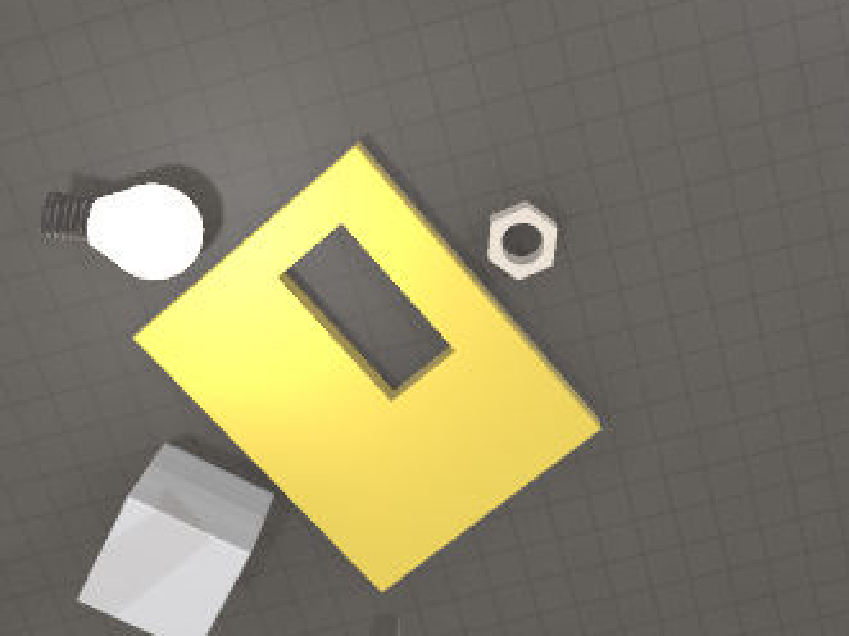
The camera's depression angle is 72°.
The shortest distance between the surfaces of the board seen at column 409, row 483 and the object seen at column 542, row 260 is 8 millimeters.
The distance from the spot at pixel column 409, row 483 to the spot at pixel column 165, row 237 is 108 millimeters.
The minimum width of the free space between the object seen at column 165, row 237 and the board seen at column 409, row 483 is 6 millimeters.
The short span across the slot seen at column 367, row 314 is 26 millimeters.
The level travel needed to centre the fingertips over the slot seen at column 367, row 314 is 57 millimeters.
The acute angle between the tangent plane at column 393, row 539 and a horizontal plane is 0°.
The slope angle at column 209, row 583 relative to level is 0°.
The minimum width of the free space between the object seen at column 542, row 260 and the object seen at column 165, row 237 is 84 millimeters.
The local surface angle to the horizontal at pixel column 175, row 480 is 90°.
